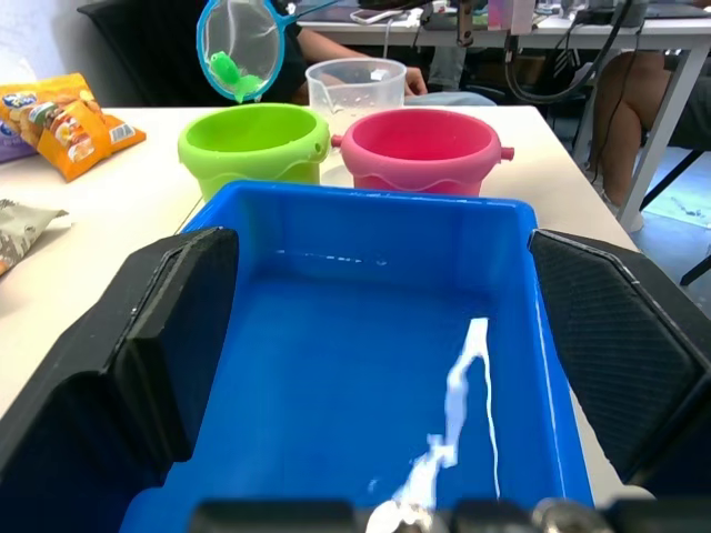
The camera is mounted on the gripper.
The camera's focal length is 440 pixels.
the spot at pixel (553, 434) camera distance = 0.12 m
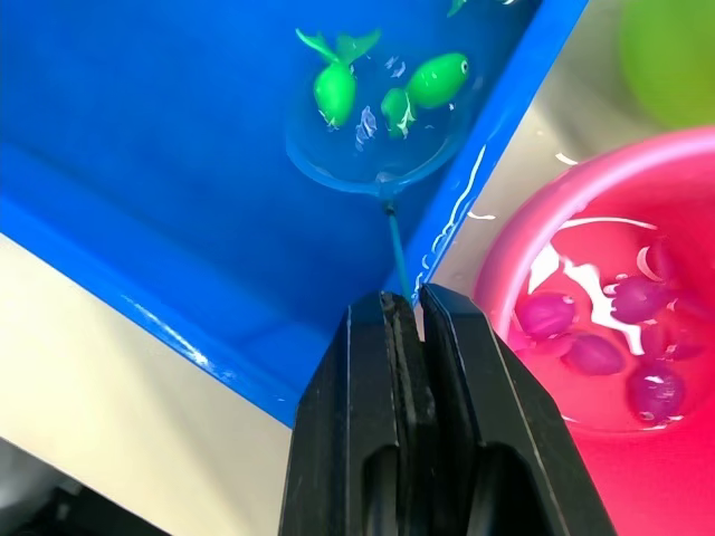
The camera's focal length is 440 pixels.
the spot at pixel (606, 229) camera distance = 0.17 m
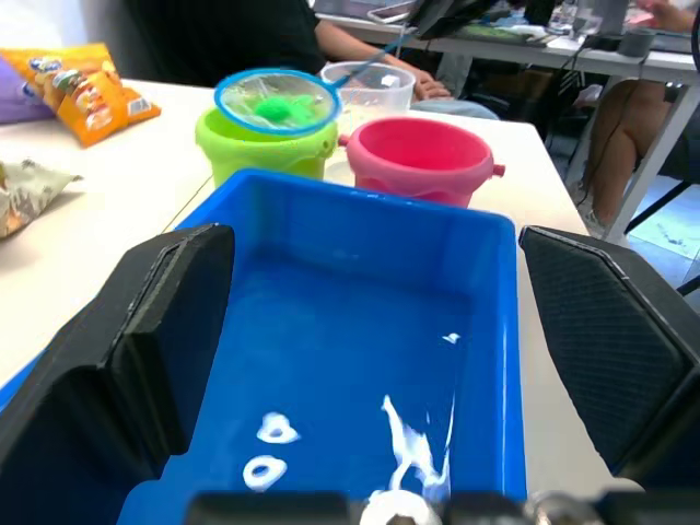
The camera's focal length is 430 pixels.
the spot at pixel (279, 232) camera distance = 0.32 m
